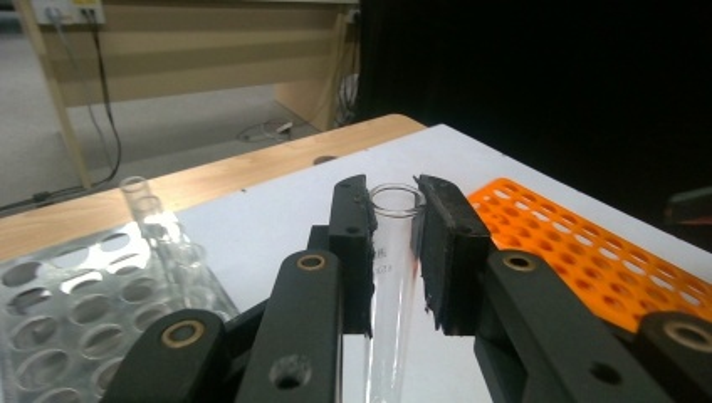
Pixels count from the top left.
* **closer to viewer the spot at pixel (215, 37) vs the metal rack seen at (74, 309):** metal rack seen at (74, 309)
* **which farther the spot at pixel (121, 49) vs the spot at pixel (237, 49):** spot at pixel (237, 49)
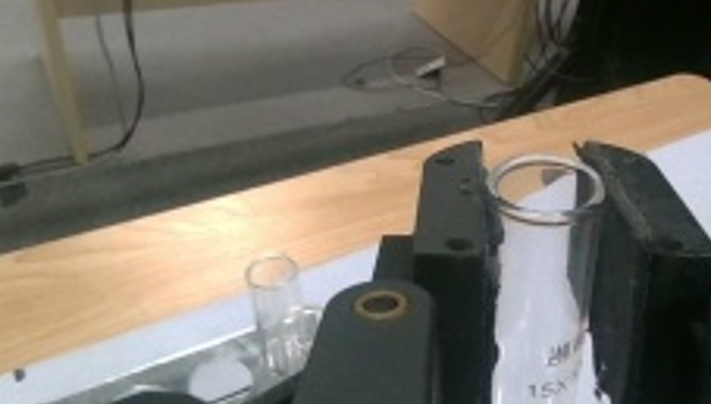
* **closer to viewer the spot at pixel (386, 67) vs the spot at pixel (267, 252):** spot at pixel (267, 252)
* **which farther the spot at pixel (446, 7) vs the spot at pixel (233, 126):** spot at pixel (446, 7)
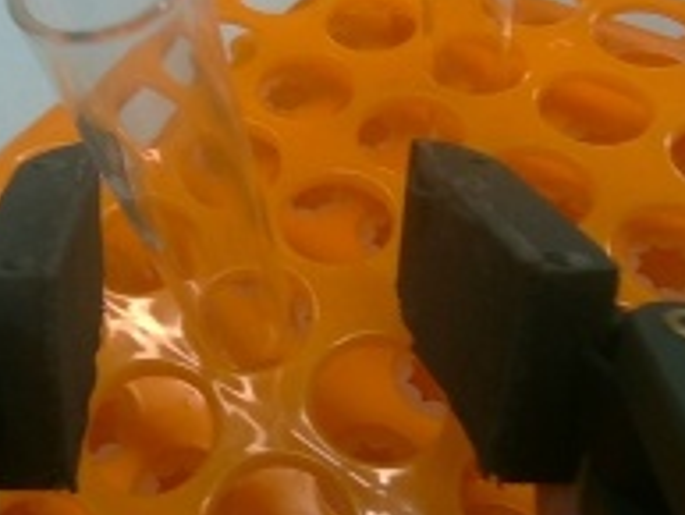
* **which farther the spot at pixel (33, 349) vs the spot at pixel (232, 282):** spot at pixel (232, 282)
